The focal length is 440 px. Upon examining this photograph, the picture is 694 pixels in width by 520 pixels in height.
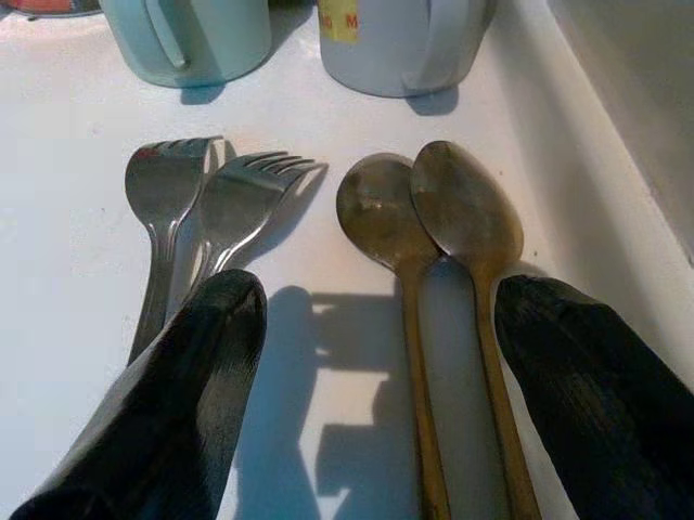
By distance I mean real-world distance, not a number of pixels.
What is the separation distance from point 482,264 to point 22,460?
130 mm

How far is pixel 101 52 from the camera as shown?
0.231 metres

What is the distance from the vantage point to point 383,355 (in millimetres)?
119

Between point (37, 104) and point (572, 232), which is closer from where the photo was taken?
point (572, 232)

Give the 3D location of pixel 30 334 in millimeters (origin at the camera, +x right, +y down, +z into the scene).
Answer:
(-90, 23, 126)

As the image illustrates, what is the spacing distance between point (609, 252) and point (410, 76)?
0.109m

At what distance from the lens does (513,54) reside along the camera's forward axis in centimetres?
17.4

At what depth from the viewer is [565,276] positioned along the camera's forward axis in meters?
0.129

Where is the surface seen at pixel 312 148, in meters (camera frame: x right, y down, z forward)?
(-0.012, -0.043, 0.177)

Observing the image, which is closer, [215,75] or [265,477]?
[265,477]

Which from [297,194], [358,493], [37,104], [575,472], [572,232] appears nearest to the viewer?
[575,472]

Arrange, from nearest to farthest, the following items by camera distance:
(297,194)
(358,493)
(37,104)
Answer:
(358,493) < (297,194) < (37,104)

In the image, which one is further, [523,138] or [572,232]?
[523,138]

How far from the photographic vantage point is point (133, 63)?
0.200 metres

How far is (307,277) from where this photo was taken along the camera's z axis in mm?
136

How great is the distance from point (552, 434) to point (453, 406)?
0.108 ft

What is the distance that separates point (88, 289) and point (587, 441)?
0.444 ft

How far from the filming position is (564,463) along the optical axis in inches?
2.97

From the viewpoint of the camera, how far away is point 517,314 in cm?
9.3

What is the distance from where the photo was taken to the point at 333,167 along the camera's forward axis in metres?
0.168

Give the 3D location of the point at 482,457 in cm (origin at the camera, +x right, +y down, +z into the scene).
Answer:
(3.3, 4.8, 10.3)

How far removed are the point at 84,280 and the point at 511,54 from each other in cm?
17.7

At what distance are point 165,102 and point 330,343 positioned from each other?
0.476 ft
